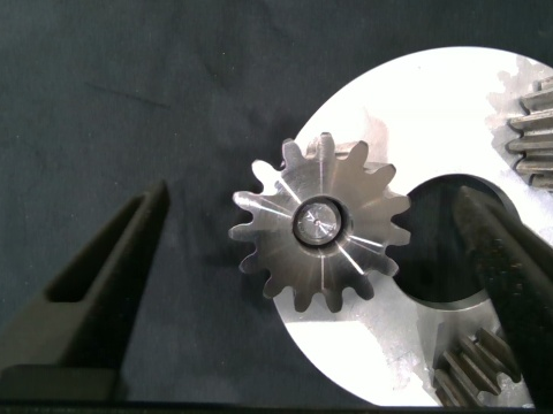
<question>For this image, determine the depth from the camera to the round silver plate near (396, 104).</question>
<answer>About 0.127 meters</answer>
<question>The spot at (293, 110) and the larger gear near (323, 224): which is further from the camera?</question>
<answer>The spot at (293, 110)</answer>
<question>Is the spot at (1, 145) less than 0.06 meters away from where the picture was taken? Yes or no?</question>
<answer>No</answer>
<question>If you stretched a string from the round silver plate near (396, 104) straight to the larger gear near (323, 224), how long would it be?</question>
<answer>About 0.051 meters</answer>
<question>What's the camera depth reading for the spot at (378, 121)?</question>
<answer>About 0.128 meters</answer>
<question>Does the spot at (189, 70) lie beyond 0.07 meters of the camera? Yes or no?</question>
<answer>Yes</answer>
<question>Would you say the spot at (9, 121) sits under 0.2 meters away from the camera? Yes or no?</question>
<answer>Yes</answer>
